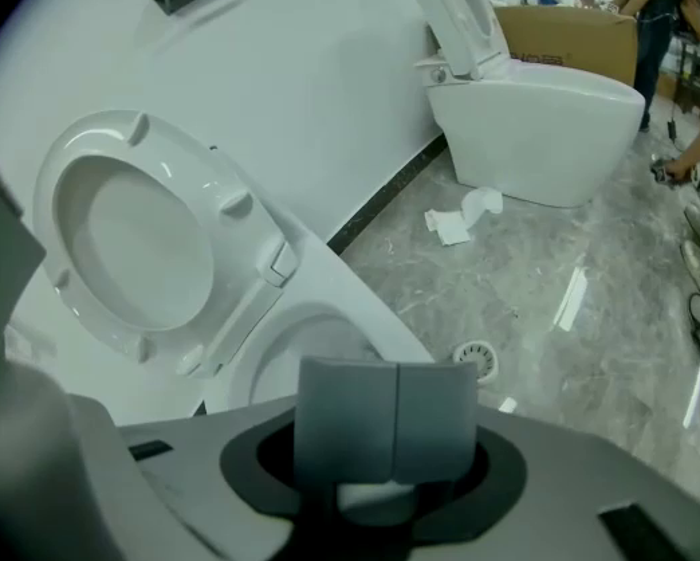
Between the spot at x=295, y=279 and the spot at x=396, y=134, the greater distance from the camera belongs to the spot at x=396, y=134.
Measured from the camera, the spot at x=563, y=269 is 39.6 cm away.
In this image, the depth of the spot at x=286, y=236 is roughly 34.3 cm.
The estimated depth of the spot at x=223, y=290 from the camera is 28.8 cm.
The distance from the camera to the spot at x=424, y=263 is 66.0 cm.
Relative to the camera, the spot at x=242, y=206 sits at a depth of 26.5 cm.
